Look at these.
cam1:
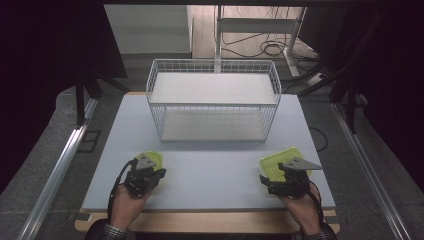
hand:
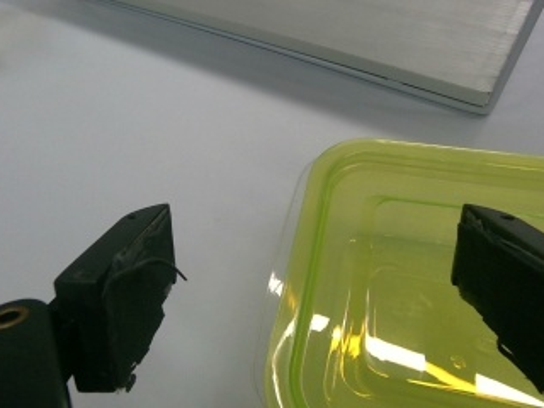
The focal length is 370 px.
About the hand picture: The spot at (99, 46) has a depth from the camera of 30.1 cm.
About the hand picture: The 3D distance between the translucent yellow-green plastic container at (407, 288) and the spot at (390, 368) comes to 3.6 cm.
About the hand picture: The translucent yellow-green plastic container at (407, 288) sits 16.2 cm from the camera.
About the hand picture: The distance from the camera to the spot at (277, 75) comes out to 25.6 cm.
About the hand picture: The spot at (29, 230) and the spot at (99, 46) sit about 17.4 cm from each other.
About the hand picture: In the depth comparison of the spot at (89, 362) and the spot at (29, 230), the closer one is the spot at (89, 362).
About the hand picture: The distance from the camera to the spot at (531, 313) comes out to 7.0 cm.
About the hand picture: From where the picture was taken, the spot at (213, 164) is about 21.4 cm away.
